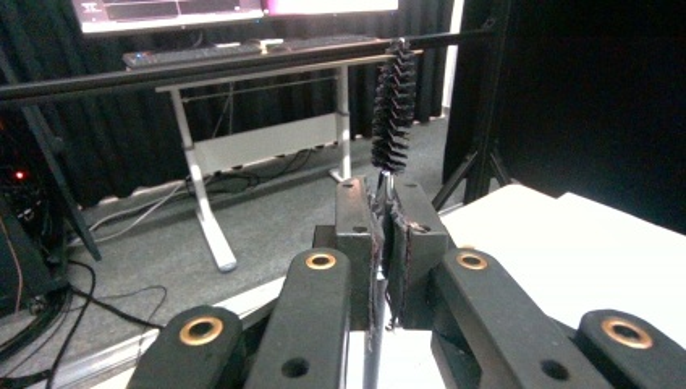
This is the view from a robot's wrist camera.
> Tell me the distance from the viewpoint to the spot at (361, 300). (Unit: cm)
8.0 cm
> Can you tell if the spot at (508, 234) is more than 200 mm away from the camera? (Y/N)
Y
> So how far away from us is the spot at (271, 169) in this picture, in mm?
2131 mm
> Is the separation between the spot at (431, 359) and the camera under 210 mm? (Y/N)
N
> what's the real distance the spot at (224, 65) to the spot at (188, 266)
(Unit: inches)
35.3 in
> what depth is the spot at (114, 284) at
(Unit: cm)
136.7 cm
